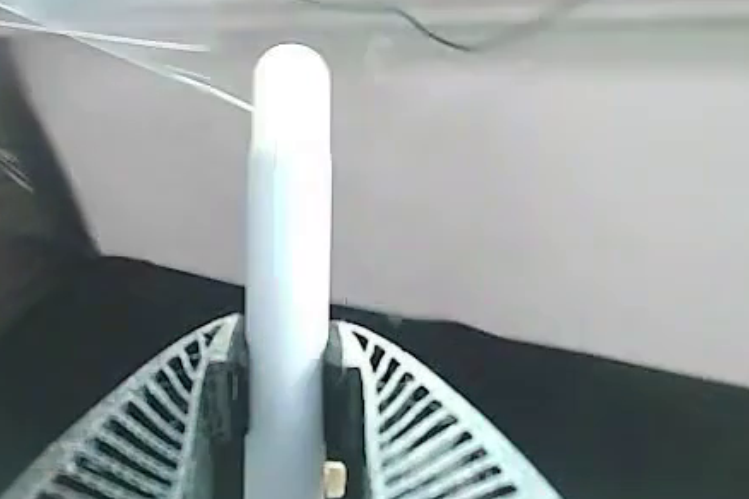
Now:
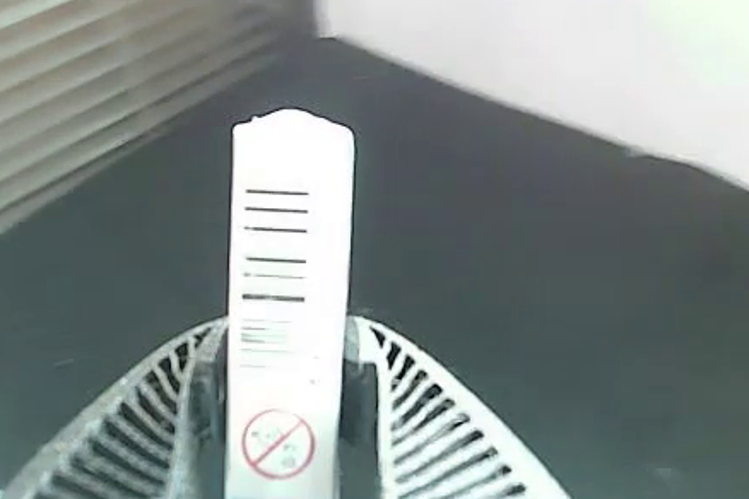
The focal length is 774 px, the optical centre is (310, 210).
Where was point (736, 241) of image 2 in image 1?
[490, 388]
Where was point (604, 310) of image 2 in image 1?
hidden
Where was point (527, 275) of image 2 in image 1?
hidden
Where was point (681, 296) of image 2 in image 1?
hidden
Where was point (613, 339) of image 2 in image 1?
out of view
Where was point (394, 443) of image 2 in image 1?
on the gripper
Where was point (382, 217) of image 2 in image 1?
hidden
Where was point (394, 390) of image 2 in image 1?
on the gripper
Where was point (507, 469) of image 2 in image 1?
on the gripper
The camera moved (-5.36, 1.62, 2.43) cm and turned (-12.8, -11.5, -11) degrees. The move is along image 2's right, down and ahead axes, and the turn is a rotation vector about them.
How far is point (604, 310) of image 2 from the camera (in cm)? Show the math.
Match in image 1: hidden, so can't triangulate
Estimated depth ≈ 46.3 cm
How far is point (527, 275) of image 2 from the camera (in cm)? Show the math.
Match in image 1: hidden, so can't triangulate
Estimated depth ≈ 50.0 cm
